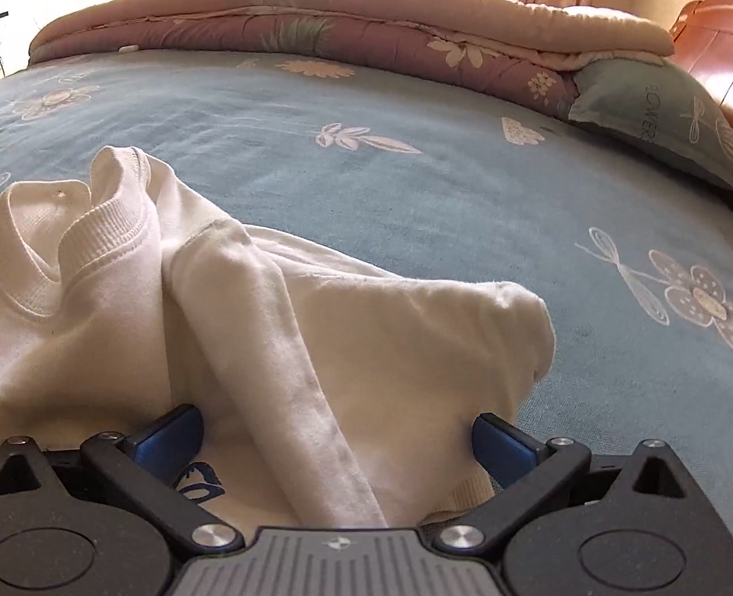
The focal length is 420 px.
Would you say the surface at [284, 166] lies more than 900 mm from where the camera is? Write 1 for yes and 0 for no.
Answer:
0
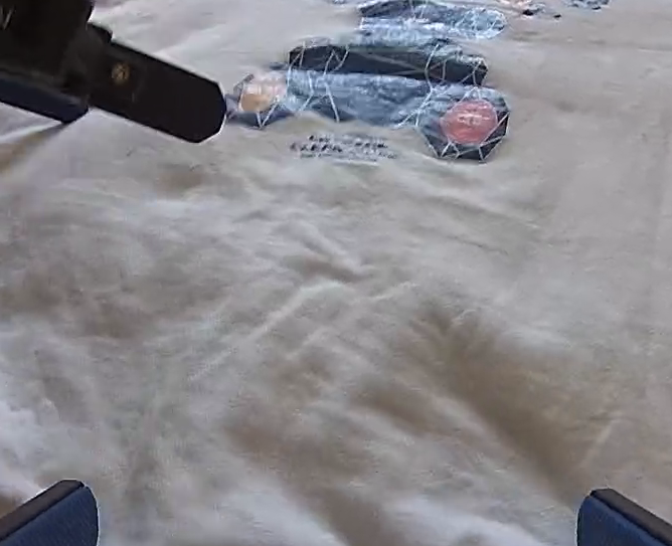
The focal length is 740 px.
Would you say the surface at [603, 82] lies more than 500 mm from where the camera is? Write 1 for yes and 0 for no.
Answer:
0
